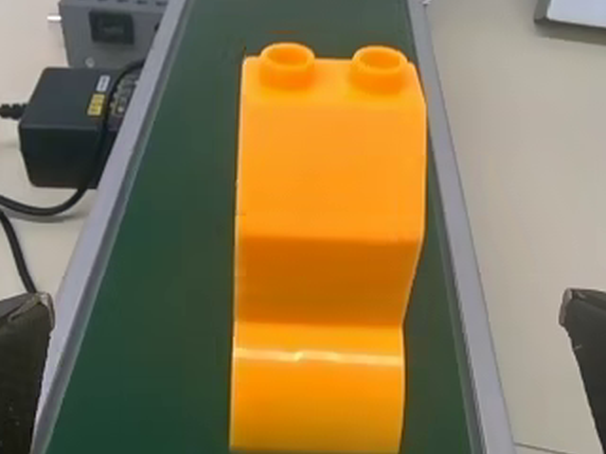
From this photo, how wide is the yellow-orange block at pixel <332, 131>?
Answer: Around 2.9 cm, I'd say.
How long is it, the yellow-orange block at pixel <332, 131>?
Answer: I'd say 6.8 cm.
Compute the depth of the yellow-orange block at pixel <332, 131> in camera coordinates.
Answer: Around 11.6 cm.
